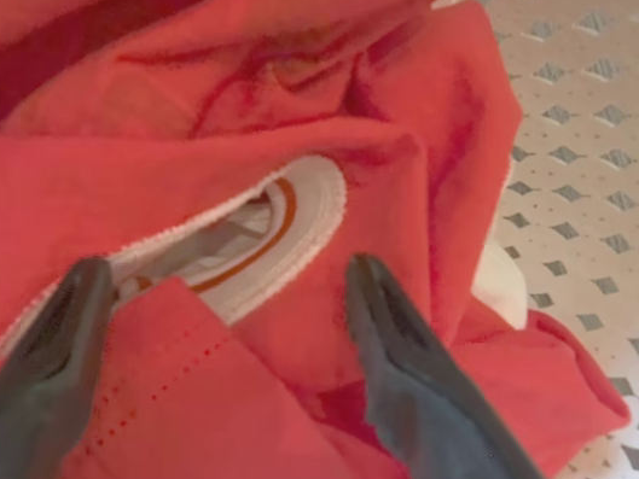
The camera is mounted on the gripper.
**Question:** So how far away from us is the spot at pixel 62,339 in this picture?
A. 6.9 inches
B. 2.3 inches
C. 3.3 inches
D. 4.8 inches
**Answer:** C.

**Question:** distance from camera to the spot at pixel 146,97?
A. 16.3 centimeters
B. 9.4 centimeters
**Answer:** B.

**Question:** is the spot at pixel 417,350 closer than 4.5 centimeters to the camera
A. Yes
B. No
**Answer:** B.

